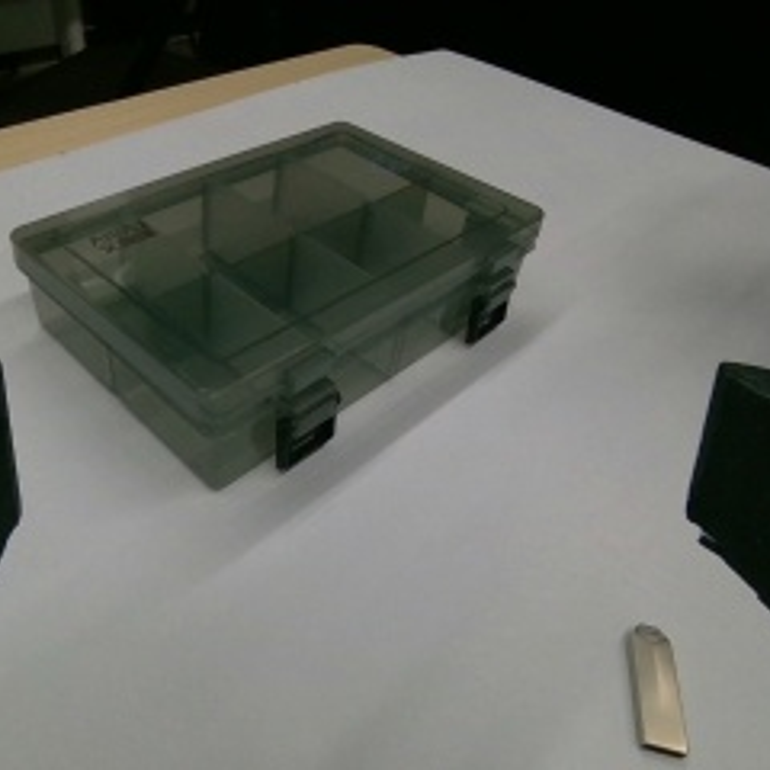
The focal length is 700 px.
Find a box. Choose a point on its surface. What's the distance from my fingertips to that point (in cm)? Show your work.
Where the fingertips would meet: pixel (371, 425), depth ≈ 11.2 cm
Box: pixel (271, 319), depth ≈ 25.5 cm
Ahead = object depth − fingertip depth = 25.5 − 11.2 = 14.3 cm
Right of the fingertips ≈ -2.3 cm
Down from the fingertips ≈ -3.0 cm
Straight-line distance = √(ahead² + right² + down²) = √(14.3² + (-2.3)² + (-3.0)²) = 14.8 cm
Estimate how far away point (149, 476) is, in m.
0.25
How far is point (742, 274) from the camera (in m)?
0.39
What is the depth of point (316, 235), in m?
0.31
